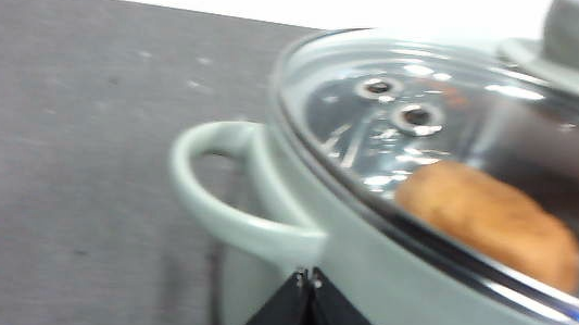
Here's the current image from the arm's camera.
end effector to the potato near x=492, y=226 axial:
0.083 meters
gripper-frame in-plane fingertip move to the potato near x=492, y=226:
0.082 meters right; 0.022 meters down
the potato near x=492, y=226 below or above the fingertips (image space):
above
